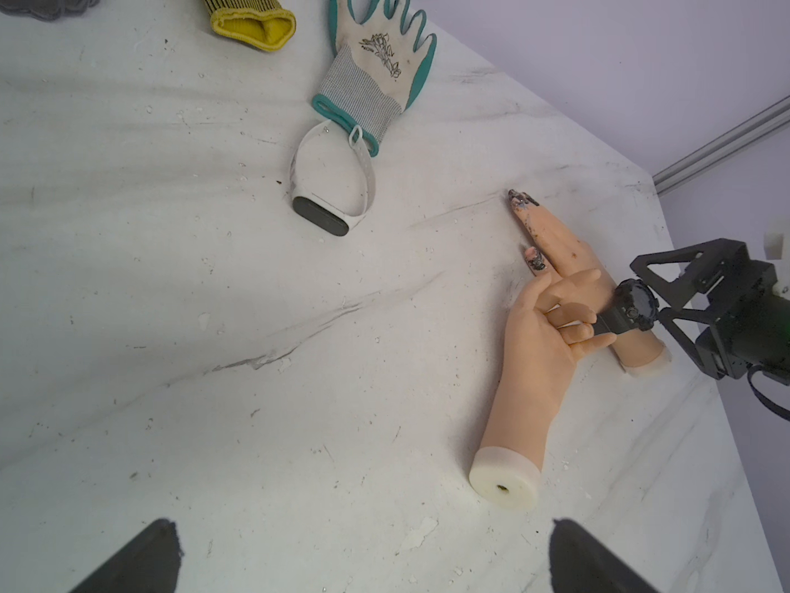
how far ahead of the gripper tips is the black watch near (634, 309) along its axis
around 12.2 in

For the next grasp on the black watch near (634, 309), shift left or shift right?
right

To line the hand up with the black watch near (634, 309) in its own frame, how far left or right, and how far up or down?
right 11.4 in, down 3.1 in

